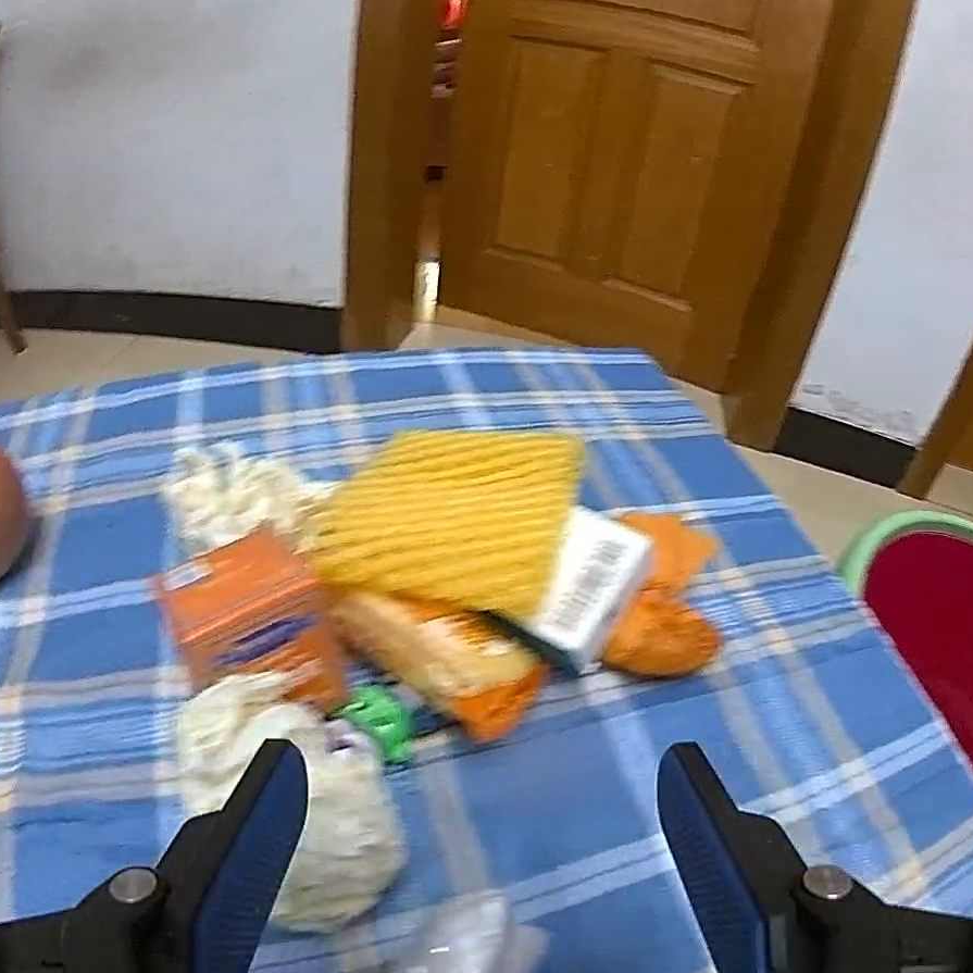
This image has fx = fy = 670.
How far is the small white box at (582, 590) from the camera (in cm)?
23.3
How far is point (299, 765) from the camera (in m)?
0.116
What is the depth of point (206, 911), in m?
0.071
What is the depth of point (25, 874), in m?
0.157
